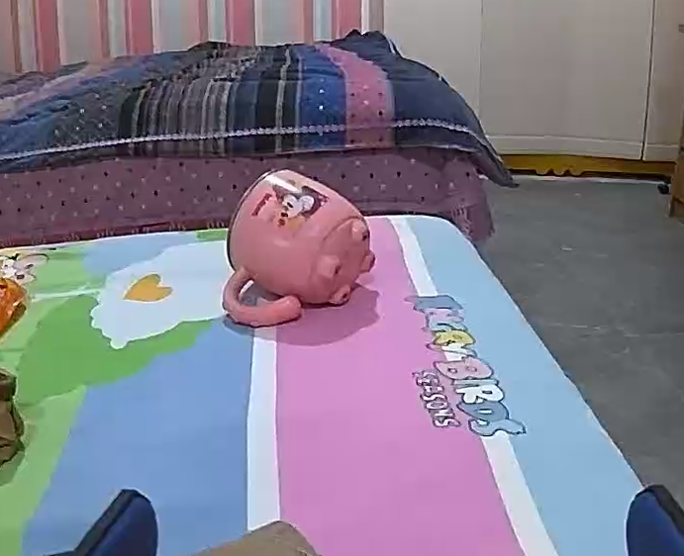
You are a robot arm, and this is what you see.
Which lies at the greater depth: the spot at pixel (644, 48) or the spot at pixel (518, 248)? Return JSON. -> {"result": "spot at pixel (644, 48)"}
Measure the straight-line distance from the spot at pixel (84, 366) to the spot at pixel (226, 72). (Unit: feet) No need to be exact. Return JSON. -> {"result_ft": 4}
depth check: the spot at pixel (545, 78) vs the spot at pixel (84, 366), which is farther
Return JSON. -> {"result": "spot at pixel (545, 78)"}
